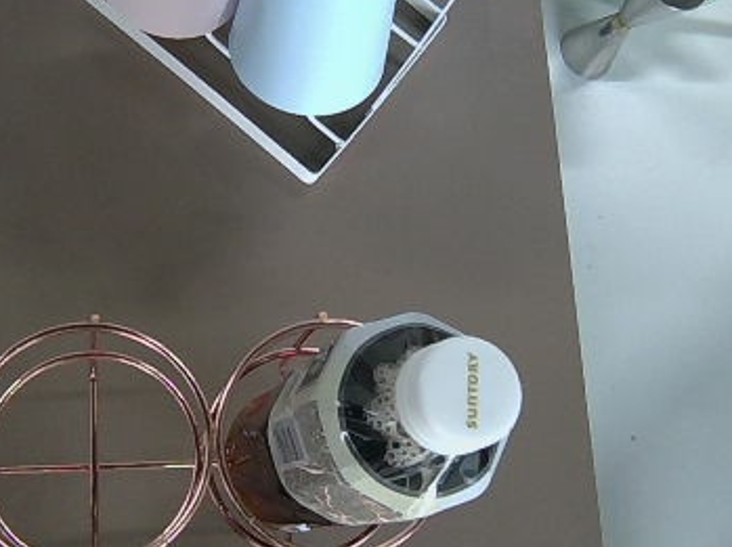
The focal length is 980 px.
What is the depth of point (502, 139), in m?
0.571
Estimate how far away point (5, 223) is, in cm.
50.2
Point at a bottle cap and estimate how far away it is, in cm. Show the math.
Location: (456, 390)
Endpoints: (399, 418), (517, 373)
Span in the image = sqrt((517 - 399)^2 + (418 - 373)^2) = 126 px
Physical span ≈ 3.7 cm
Distance from the camera = focal length * physical span / span in the image = 980 * 3.7 / 126 = 28.8 cm
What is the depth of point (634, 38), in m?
0.728
